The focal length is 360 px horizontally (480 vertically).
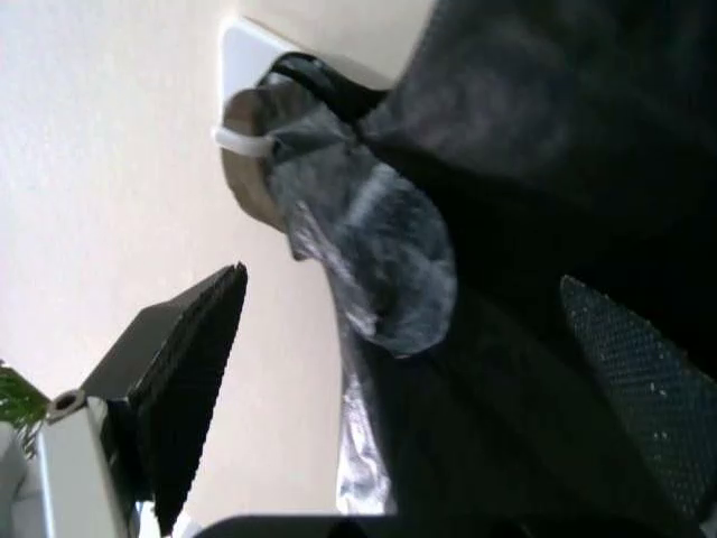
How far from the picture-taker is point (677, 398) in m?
0.077

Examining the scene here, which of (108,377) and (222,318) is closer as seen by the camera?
(108,377)

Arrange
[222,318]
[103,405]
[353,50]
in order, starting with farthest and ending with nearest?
[353,50] → [222,318] → [103,405]

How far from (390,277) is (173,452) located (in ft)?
0.268

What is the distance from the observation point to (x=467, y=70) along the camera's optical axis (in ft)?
0.360

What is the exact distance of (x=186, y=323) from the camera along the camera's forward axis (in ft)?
0.297

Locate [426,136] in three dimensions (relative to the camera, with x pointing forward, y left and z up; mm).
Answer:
(119, -24, 33)

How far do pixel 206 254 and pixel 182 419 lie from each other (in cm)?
19.7

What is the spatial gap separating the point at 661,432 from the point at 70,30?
1.030 ft

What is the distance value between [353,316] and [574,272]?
0.076 m

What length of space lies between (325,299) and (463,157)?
0.454 feet

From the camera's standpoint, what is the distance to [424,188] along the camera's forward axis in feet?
0.426

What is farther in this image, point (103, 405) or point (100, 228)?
point (100, 228)

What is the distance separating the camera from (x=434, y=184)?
126 mm

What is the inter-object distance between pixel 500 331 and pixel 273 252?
150 mm

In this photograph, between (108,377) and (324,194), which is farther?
(324,194)

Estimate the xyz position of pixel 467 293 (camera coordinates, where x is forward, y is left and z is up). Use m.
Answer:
(0.136, -0.043, -0.006)

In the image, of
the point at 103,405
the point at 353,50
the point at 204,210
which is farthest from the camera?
the point at 204,210

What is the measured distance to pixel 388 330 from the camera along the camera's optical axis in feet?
0.459

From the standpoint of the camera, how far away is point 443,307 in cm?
13.3

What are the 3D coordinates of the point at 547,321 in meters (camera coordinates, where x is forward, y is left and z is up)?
(0.126, -0.068, -0.013)

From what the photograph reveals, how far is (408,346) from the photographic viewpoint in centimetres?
14.1

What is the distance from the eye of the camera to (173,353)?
0.271 ft
